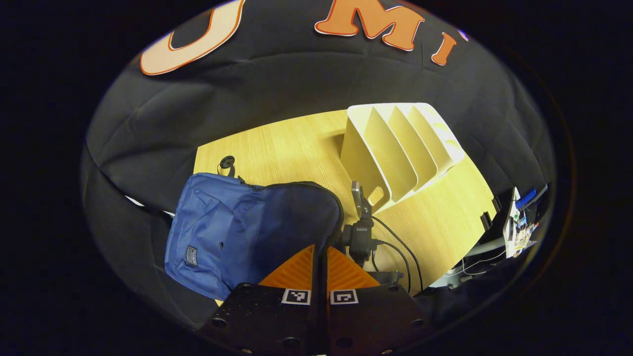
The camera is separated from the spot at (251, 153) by 50.0 cm.
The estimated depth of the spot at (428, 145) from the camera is 38.7 cm.
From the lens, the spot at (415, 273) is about 31.2 cm away.
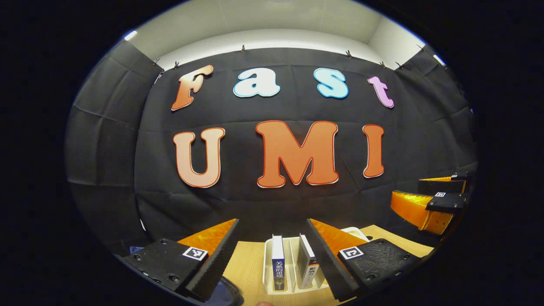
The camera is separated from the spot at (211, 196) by 61.9 cm.
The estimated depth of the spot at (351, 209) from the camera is 56.6 cm.
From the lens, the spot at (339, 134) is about 59.7 cm away.
